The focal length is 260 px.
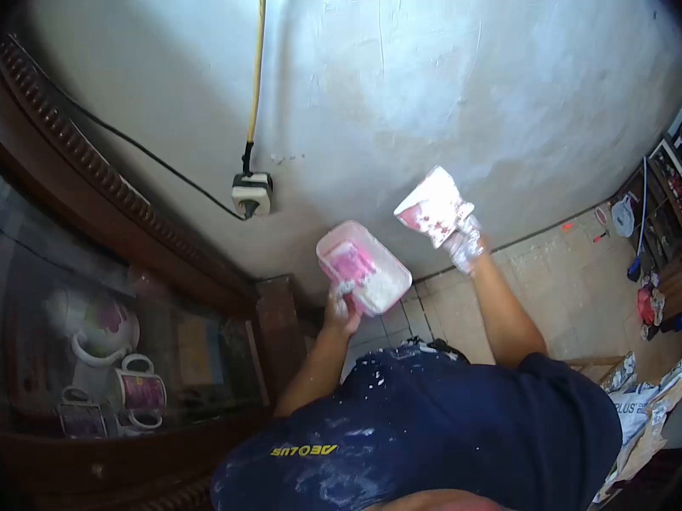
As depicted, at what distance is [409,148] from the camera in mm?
503

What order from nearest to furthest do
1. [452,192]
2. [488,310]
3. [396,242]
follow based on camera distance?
[488,310], [452,192], [396,242]

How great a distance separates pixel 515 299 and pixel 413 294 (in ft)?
3.672

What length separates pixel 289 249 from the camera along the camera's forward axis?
77.8 centimetres

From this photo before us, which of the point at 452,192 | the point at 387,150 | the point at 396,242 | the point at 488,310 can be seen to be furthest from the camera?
the point at 396,242

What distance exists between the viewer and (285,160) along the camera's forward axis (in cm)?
45.1

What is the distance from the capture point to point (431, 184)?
17.70 inches

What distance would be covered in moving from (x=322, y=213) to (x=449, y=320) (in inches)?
43.20

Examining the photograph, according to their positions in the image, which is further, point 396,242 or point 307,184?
point 396,242

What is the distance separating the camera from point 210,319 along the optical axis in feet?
1.736

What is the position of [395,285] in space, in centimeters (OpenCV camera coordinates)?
(11.6, 6.6, 55.7)

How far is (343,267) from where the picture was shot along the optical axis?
1.902 feet

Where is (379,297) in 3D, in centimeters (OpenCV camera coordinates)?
(7.9, 8.7, 53.3)

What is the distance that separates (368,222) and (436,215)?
11.38 inches

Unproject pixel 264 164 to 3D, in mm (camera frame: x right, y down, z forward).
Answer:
(-139, -164, 440)

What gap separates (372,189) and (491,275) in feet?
1.100

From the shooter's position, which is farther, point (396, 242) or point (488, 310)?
point (396, 242)

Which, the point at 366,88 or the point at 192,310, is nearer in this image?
the point at 366,88

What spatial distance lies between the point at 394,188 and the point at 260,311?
532mm

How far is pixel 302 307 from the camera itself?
99.7 cm

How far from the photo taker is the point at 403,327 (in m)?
1.368

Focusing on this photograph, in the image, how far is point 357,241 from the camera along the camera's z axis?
60.6 centimetres

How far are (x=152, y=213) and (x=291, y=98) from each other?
0.297m
